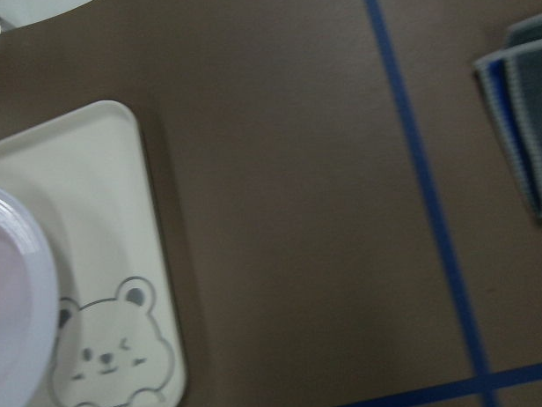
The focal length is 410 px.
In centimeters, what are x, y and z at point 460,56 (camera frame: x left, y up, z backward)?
(-13.7, 10.6, -29.4)

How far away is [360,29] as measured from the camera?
1.036 feet

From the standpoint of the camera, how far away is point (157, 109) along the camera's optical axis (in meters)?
0.352

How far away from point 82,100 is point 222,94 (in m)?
0.136

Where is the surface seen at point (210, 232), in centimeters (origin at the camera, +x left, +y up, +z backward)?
(4.8, -2.3, -32.6)

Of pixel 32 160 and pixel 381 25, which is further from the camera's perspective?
pixel 32 160

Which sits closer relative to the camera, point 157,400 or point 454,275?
point 454,275

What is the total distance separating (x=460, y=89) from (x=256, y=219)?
0.177 metres

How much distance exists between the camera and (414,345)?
279 millimetres

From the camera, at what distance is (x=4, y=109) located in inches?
15.53

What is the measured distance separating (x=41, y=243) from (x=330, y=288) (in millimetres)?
258

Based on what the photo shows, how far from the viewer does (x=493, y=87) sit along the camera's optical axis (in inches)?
11.05

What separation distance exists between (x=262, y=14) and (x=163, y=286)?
0.781 feet

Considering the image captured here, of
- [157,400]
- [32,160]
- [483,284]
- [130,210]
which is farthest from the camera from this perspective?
[32,160]

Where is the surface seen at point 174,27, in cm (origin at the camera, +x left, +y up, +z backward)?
(8.4, 15.4, -35.8)

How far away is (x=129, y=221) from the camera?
1.130 feet

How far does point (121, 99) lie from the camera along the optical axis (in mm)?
362

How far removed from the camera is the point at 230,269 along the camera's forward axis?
31.8 cm

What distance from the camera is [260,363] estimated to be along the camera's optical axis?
0.995 feet

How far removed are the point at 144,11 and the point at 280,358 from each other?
0.319 m

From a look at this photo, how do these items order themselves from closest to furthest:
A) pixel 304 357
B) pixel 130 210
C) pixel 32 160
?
pixel 304 357
pixel 130 210
pixel 32 160

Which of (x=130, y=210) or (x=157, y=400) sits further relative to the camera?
(x=130, y=210)

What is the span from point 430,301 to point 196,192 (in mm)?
195
